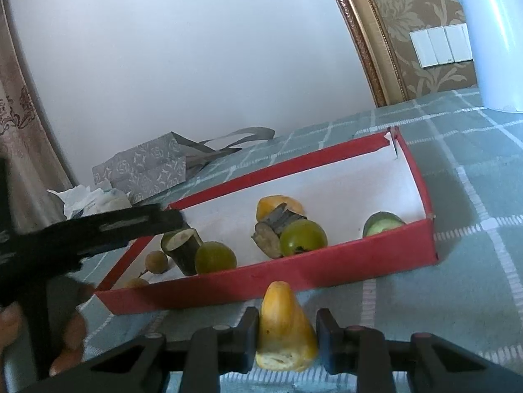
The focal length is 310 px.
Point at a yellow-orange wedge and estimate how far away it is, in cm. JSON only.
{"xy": [283, 328], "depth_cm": 12.2}
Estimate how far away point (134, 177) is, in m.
0.655
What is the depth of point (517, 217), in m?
0.178
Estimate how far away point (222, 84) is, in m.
0.795
